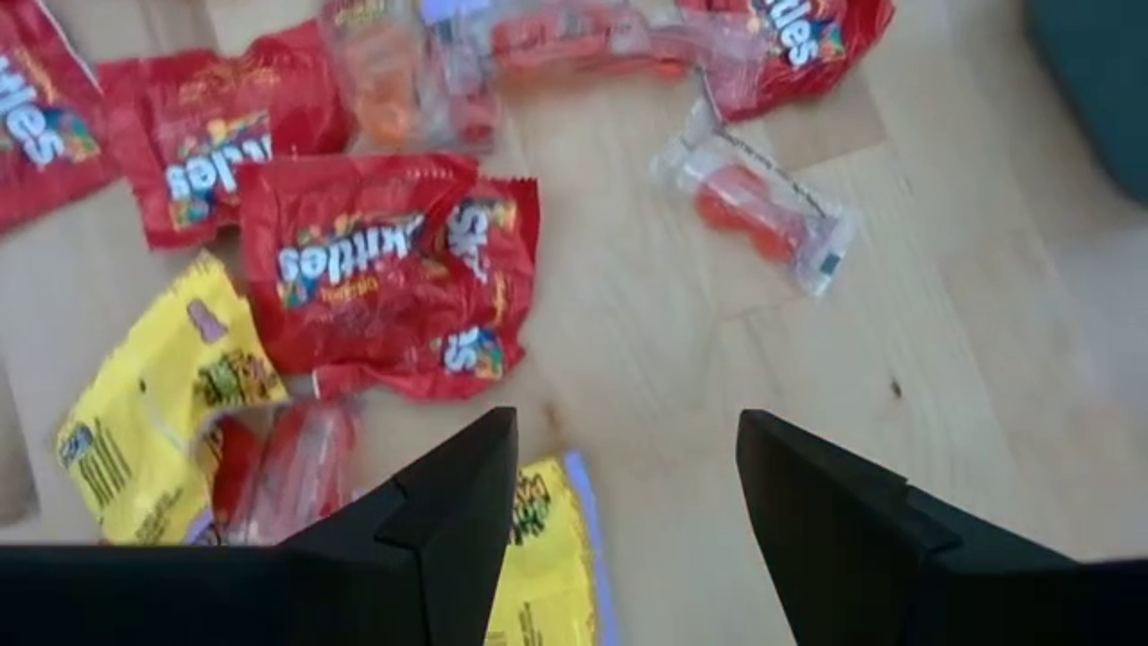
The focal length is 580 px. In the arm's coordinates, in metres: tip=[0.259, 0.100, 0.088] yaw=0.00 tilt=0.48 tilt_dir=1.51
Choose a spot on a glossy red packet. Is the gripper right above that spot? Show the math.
Glossy red packet: at (822, 33)
Spot straight below the gripper: (595, 412)
Error right in the image ≈ 0.084 m
Error up in the image ≈ 0.140 m
Image right, in the arm's axes = (cos(yaw), sin(yaw)) = (cos(0.00), sin(0.00)) = (1.000, 0.000)
Image up, in the arm's axes = (-sin(yaw), cos(yaw)) = (0.000, 1.000)
Move = error right × image right + error up × image up = 0.084 × (1.000, 0.000) + 0.140 × (0.000, 1.000) = (0.084, 0.140) m
Goal = tip + move = (0.259, 0.100) + (0.084, 0.140) = (0.343, 0.240) m
Length of the move = √(0.084² + 0.140²) = 0.163 m
Lined up (within 0.02 m)? 0.163 ≥ 0.02, so no
